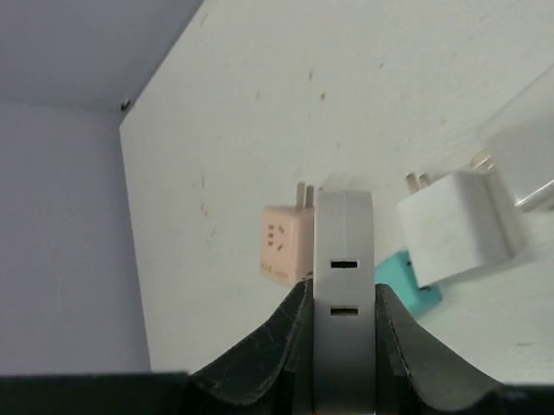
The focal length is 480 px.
Operator: Compared with the left side of the image, does the right side show more or less of the white plug at x=453, y=228? Return JSON.
Robot: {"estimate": "more"}
Operator: Which way, right or left, is the correct direction to pan the camera to centre the teal plug at x=395, y=272? Return JSON.
Robot: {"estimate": "right"}
